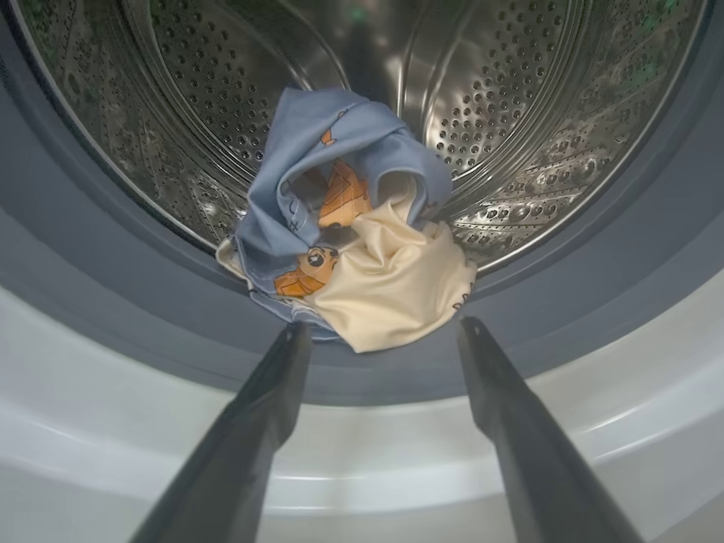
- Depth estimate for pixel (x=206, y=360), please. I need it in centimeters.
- 15.8 cm
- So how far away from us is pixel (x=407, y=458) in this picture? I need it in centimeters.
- 20.6 cm
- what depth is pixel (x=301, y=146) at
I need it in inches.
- 7.1 in
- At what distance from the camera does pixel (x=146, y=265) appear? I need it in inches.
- 6.8 in
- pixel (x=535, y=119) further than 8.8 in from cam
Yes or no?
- yes
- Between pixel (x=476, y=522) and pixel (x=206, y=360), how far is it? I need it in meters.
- 0.179 m
